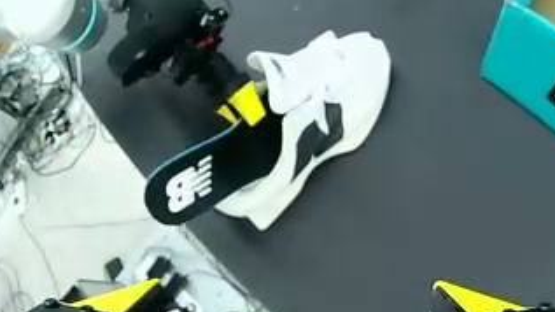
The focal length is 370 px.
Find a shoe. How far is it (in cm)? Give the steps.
Pixel: (326, 90)
Opposite edges: (291, 203), (326, 33)
Apparent size = √((326 − 291)² + (203 − 33)²) = 174 px
Actual size ≈ 20.7 cm
Depth = focal length × actual size / apparent size = 370 × 20.7 / 174 = 44.0 cm
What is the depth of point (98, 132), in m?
1.552
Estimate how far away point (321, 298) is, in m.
0.417
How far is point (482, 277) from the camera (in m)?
0.384
